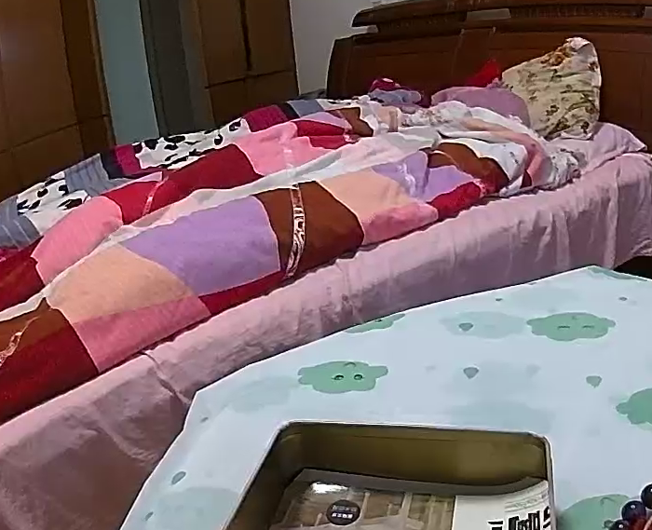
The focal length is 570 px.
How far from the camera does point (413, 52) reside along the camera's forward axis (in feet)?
8.183

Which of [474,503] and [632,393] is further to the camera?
[632,393]

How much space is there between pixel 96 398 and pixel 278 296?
1.149 feet

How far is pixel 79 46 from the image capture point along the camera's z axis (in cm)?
279.8

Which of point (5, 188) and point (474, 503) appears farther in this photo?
point (5, 188)

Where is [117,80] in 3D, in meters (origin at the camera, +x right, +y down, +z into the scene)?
(-1.496, -1.346, 3.750)

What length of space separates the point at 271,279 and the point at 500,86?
1309mm

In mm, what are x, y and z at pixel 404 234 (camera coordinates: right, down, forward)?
(158, -63, 1164)

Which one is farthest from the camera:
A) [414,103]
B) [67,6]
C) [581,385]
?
[67,6]

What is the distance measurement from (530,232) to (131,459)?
947mm

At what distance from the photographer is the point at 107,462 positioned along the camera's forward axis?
2.568 ft

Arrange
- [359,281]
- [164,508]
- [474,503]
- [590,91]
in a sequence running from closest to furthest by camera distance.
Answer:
[474,503]
[164,508]
[359,281]
[590,91]

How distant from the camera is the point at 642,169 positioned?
4.921 feet

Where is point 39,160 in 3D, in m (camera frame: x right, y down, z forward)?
(-1.627, -0.657, 2.940)

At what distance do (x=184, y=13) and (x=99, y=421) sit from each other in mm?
3054

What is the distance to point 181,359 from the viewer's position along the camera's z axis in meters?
0.863

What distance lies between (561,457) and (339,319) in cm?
69.6

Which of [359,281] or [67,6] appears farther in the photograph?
[67,6]

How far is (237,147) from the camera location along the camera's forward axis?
134.7cm

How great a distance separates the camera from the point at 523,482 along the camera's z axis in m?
0.283

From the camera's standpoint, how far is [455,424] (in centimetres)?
35.8

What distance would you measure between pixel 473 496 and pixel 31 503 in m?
0.712

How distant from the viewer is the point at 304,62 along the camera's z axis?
11.916 feet
